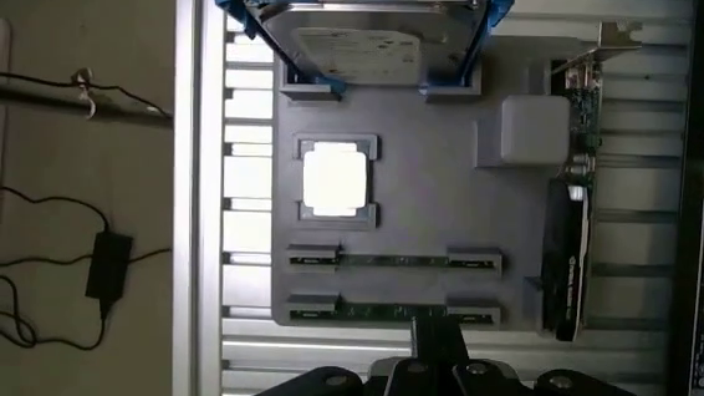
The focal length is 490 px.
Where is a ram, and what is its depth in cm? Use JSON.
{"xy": [372, 311], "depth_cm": 34.6}
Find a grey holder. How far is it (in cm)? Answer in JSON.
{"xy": [423, 199], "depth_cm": 34.3}
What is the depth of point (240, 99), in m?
0.35
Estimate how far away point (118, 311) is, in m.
1.23
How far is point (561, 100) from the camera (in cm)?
20.3
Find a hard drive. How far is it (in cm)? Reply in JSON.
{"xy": [367, 49], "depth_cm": 24.9}
